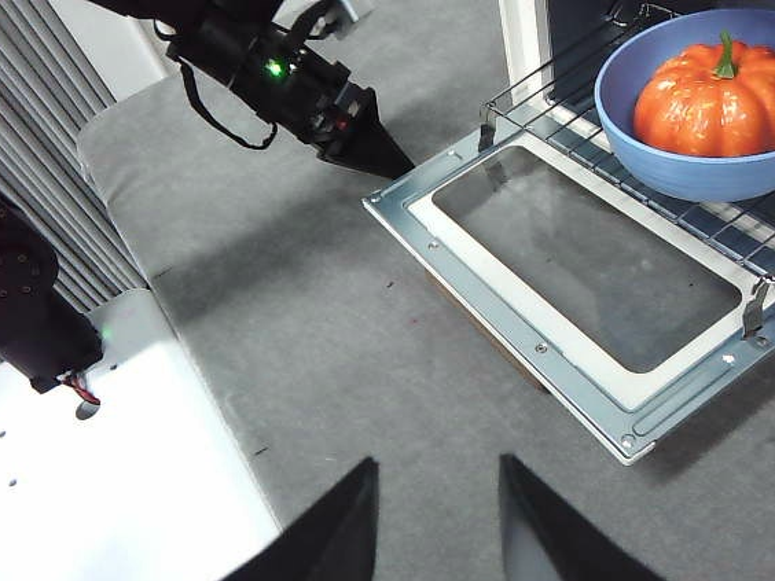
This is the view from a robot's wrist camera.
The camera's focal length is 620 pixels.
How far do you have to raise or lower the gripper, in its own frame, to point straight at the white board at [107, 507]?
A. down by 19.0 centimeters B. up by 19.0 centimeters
A
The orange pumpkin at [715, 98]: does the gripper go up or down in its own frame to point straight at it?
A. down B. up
B
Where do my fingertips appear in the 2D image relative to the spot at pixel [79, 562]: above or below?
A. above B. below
A
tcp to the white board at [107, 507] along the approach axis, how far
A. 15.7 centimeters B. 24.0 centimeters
B
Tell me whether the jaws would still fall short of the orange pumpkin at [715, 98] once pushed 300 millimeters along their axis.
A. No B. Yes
A
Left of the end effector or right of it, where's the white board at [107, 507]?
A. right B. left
B
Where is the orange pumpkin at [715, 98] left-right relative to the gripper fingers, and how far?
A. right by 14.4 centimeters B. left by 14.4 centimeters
A
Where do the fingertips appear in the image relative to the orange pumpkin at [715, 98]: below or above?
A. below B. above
A
